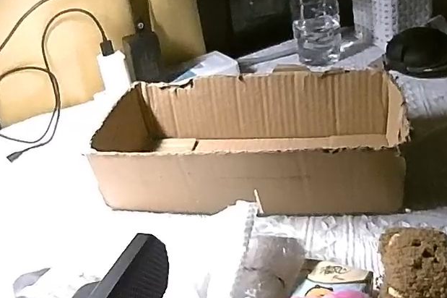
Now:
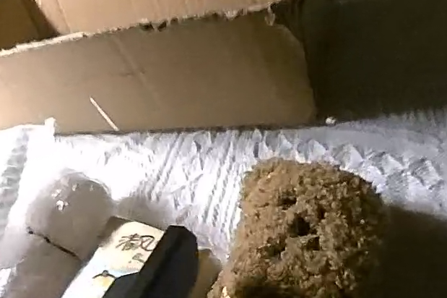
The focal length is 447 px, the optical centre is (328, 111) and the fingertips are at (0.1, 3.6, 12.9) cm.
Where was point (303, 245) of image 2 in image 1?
[431, 261]
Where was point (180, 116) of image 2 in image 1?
[315, 206]
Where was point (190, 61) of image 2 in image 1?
[342, 174]
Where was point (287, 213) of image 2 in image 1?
[419, 248]
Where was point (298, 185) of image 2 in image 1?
[420, 236]
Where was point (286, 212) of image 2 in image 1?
[418, 248]
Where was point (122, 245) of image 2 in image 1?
[323, 272]
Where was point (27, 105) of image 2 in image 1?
[192, 192]
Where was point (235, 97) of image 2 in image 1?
[359, 196]
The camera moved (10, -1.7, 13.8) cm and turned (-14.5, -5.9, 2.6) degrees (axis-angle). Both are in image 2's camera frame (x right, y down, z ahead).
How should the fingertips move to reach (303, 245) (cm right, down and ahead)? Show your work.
Match in image 1: (431, 261)
Lens distortion: too large to triangulate
Depth by eye ≈ 12.5 cm
Right of the camera ≈ -0.7 cm
Down from the camera ≈ 3.9 cm
Offset = (right, down, depth) - fingertips = (-0.7, 3.9, 12.5) - (0.1, 3.6, 12.9) = (-0.8, 0.3, -0.4) cm
Between the fingers? yes
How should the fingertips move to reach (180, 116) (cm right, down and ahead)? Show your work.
Match in image 1: (315, 206)
Lens distortion: small
With the camera's turn undone = (315, 206) rotated by (14.5, 5.9, -2.6) degrees = (363, 91)
Parallax in x = 363 - 180 = 183 px
Pixels from centre = 363 - 328 = 35 px
Depth = (focal length * move right - pixels from centre * move ahead) / parallax = (447 * 10 - 35 * 13.8) / 183 = (4470 - 483) / 183 = 3987 / 183 = 21.8 cm
Right of the camera ≈ -7.5 cm
Down from the camera ≈ 0.3 cm
Offset = (right, down, depth) - fingertips = (-7.5, 0.3, 21.8) - (0.1, 3.6, 12.9) = (-7.6, -3.3, 8.9) cm
Between the fingers? no
